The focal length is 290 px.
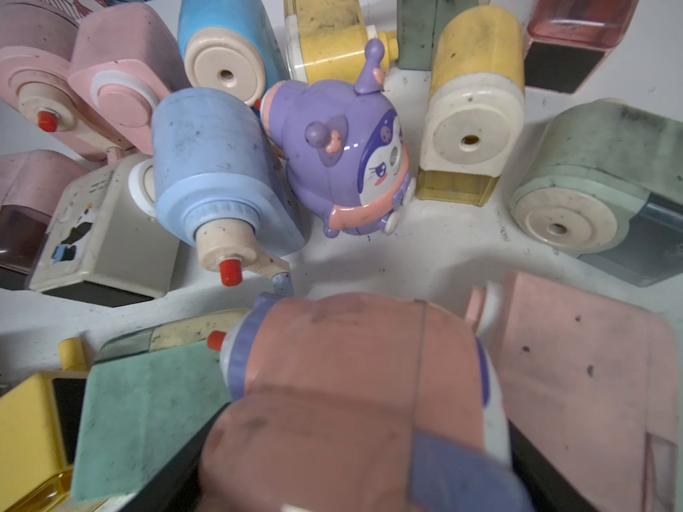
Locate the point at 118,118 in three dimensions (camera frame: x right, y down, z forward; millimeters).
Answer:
(-150, -87, 203)

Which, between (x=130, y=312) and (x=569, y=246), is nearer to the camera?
(x=569, y=246)

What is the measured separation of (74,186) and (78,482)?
158 mm

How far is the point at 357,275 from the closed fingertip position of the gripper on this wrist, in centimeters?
10.1

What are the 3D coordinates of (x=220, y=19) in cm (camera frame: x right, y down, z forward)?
(-7.4, -13.5, 17.9)

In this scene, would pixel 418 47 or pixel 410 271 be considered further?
pixel 418 47

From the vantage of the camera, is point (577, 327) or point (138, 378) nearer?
point (577, 327)

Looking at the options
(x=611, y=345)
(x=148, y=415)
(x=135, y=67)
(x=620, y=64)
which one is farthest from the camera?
(x=620, y=64)

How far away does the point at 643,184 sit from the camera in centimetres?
12.1

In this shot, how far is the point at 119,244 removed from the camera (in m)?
0.168

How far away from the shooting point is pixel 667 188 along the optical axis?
0.119 m

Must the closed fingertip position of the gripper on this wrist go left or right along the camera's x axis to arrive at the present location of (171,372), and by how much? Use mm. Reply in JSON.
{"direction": "left", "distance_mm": 80}

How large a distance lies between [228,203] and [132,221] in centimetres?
8.3

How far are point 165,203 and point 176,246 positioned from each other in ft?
0.266

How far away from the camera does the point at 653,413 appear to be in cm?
9.4

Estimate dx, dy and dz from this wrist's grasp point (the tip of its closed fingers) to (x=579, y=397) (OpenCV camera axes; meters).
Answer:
(0.080, -0.002, 0.004)

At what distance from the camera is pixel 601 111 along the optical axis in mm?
140

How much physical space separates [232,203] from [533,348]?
0.139 metres

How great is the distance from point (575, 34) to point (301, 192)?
0.627 ft

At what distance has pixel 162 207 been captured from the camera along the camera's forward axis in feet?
0.430

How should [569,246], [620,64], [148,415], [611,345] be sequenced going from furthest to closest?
[620,64] > [569,246] > [148,415] > [611,345]

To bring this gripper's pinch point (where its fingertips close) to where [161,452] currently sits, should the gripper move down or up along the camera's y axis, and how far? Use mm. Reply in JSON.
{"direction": "down", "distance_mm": 23}

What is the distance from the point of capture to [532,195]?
0.148 metres

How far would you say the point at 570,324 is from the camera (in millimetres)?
109

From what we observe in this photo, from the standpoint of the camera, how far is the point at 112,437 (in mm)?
124

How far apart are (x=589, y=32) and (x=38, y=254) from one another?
1.150 feet

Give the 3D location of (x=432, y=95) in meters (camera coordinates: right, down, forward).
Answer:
(0.044, -0.073, 0.137)
